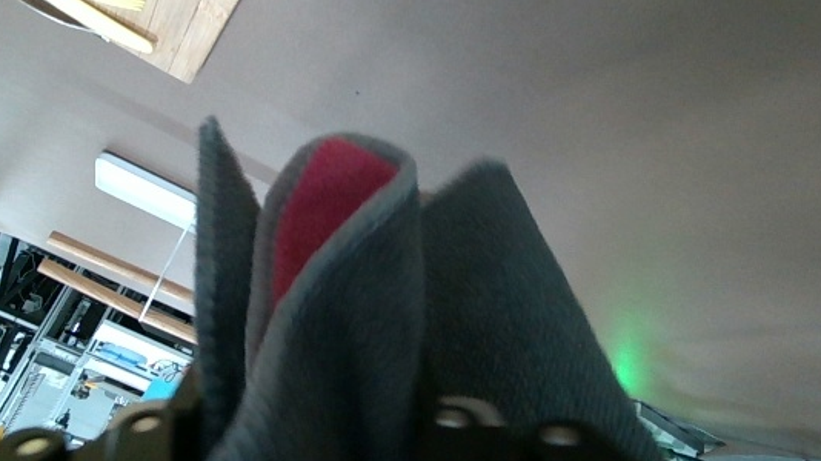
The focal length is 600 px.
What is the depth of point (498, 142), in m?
0.39
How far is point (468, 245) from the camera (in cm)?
16.6
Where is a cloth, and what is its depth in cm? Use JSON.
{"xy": [345, 291], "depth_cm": 12.0}
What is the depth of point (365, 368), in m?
0.12
